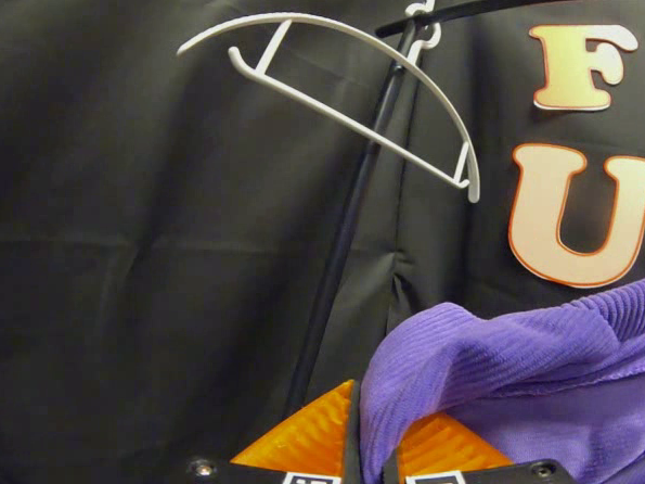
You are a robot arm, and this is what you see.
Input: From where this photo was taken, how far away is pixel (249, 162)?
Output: Estimated at 50.9 centimetres.
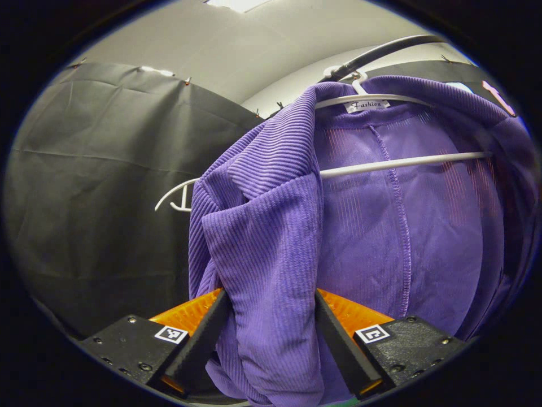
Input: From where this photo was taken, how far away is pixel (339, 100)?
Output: Estimated at 15.8 centimetres.
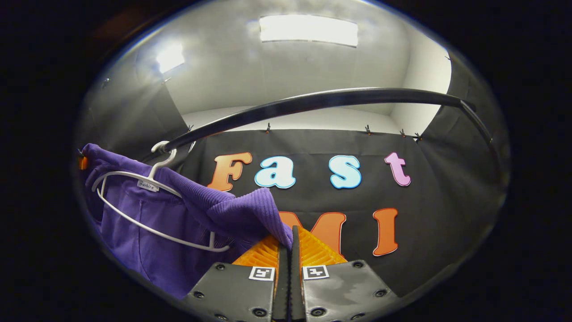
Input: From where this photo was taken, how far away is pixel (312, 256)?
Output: Estimated at 8.3 centimetres.
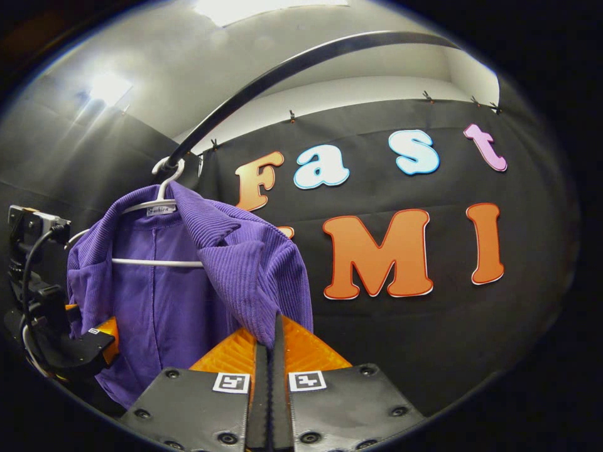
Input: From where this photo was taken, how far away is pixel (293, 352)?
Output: Estimated at 8.9 centimetres.
